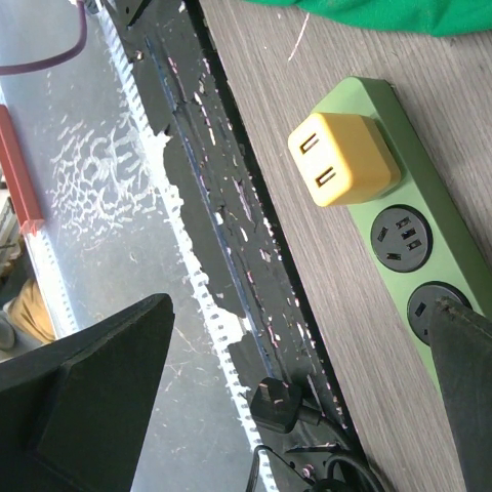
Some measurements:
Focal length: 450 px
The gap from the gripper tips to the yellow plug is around 3 inches.
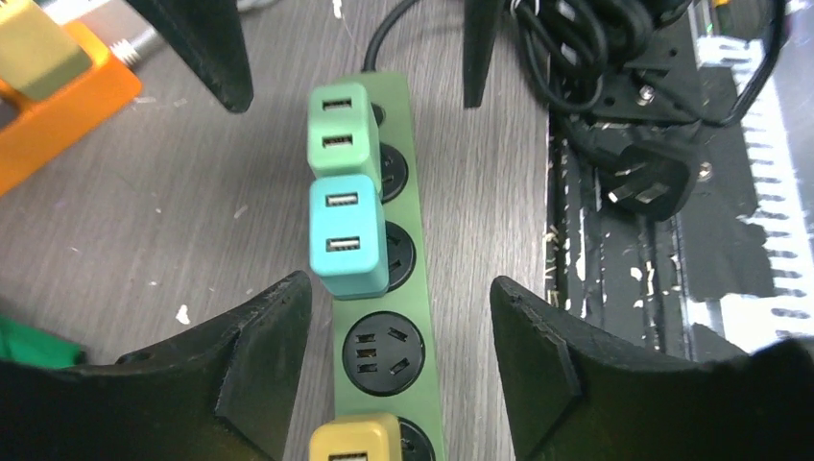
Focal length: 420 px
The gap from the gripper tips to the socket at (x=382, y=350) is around 2 inches.
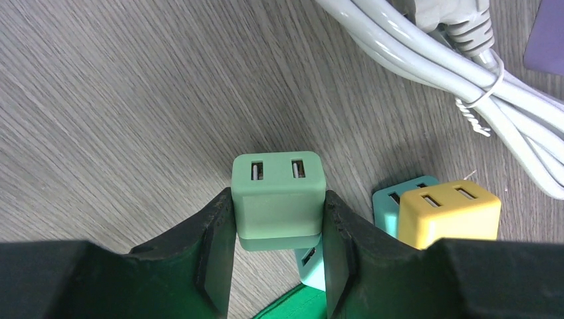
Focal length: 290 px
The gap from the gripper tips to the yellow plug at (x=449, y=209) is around 3 inches.
